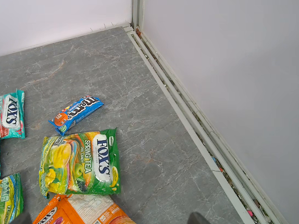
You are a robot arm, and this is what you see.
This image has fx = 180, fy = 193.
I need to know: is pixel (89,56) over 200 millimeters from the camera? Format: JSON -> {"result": true}
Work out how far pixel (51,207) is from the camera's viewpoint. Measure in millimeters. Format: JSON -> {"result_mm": 280}
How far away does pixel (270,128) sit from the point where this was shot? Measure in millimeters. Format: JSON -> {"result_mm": 351}
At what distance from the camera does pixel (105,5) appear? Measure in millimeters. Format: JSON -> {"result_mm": 598}
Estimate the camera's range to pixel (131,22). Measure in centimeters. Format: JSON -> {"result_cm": 68.0}
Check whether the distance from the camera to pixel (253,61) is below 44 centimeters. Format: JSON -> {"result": true}
